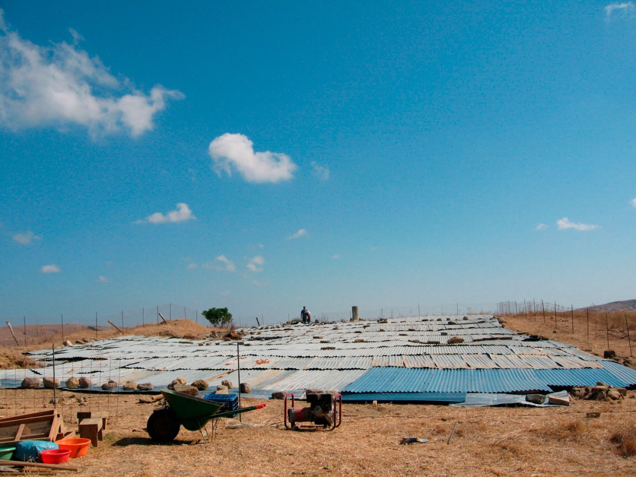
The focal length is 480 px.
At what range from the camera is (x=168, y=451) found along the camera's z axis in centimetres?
634

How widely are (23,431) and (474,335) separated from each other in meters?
18.0

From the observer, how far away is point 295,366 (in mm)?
13617

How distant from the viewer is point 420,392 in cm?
985

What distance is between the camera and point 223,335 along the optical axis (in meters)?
27.8

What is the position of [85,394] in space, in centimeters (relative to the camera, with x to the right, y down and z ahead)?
(-556, 372, 1159)

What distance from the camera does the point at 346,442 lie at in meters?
6.66

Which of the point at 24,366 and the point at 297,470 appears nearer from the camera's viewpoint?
the point at 297,470

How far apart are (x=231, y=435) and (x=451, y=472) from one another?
11.2 ft

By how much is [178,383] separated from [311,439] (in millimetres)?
5378

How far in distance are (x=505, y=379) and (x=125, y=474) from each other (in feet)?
26.4

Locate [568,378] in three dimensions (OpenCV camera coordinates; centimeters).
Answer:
(538, 300, 1039)

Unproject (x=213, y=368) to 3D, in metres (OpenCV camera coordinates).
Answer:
(-3.00, 3.73, 13.88)

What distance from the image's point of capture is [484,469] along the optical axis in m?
5.27

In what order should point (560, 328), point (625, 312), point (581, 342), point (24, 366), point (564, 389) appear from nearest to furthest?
point (564, 389) < point (24, 366) < point (581, 342) < point (560, 328) < point (625, 312)

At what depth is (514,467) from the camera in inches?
209

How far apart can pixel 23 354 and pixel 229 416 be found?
16355 millimetres

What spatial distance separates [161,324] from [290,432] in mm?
27097

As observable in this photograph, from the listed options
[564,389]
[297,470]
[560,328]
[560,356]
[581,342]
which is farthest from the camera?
[560,328]

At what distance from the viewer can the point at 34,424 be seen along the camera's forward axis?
19.8 ft

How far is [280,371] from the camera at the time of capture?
1302 centimetres

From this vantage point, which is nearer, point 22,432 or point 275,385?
point 22,432
